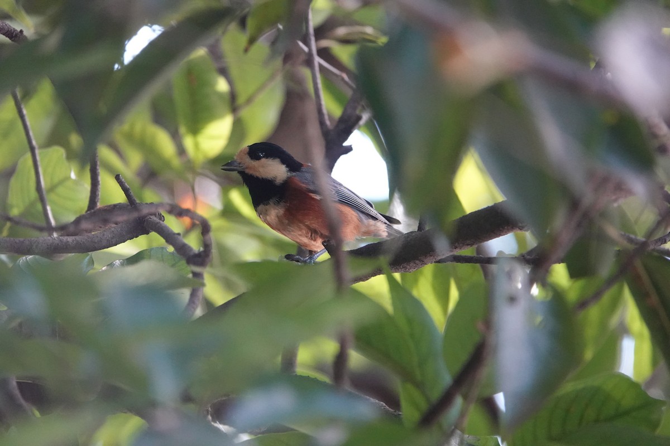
- required jaw opening for the green leaf at (529, 343): 4.3 cm
- 3D distance between the sunlit leaf at (298, 405) and the green leaf at (529, 343): 13.0 cm
- the blurred leaf at (415, 120) grasp width: 4.7 cm
- camera depth of the sunlit leaf at (298, 405): 46.9 cm
- sensor-to-green leaf at (529, 343) distance: 51.7 cm
